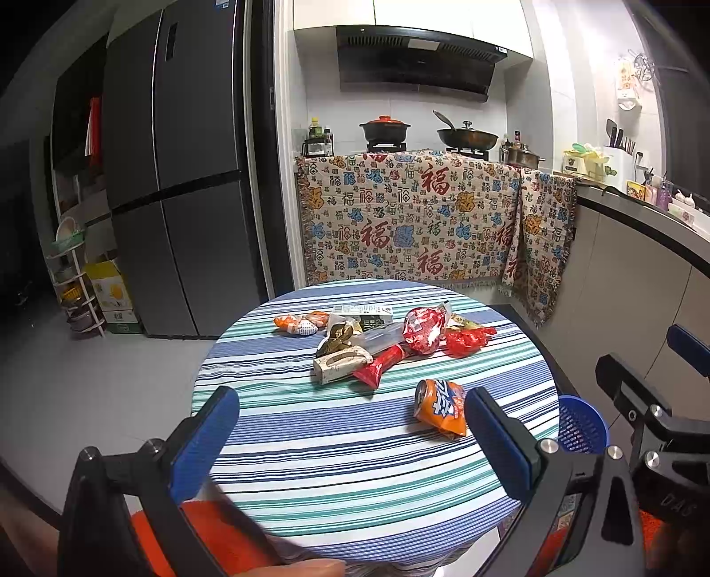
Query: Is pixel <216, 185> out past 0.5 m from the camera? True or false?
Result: True.
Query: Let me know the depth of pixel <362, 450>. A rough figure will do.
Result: 0.32 m.
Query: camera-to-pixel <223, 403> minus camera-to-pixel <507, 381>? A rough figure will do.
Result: -0.31 m.
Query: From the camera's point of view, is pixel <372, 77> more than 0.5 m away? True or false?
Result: True.
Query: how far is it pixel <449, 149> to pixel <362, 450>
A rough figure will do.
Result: 1.48 m.
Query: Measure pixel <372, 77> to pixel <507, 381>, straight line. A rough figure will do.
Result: 1.59 m.
